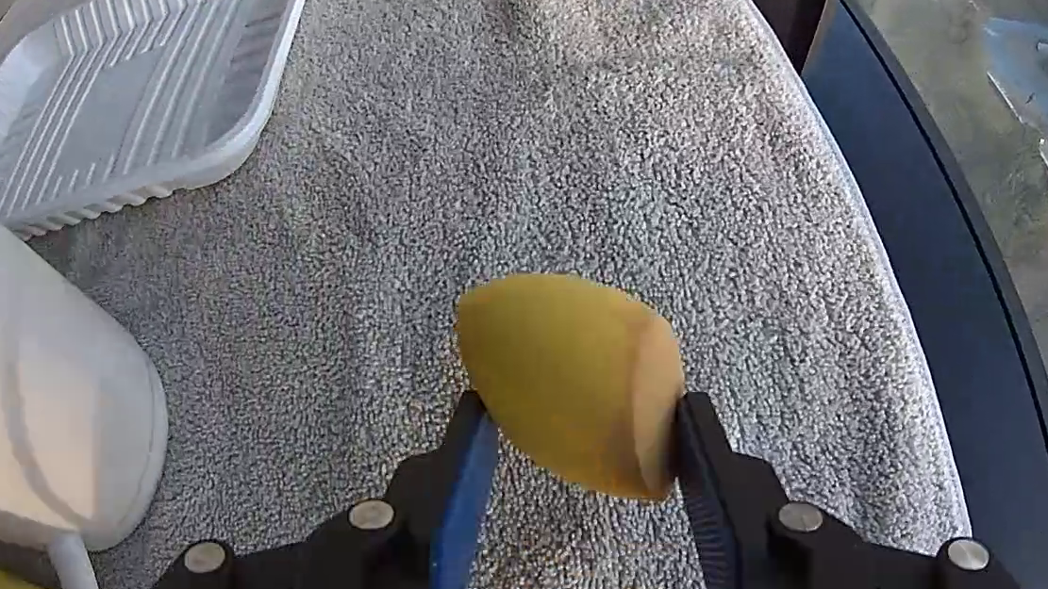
the yellow sponge at (573, 367) physical width	4.1cm.
the white tray at (143, 94) → the yellow sponge at (573, 367) length	28.1cm.
closer to camera (the white tray vs the yellow sponge at (573, 367))	The yellow sponge.
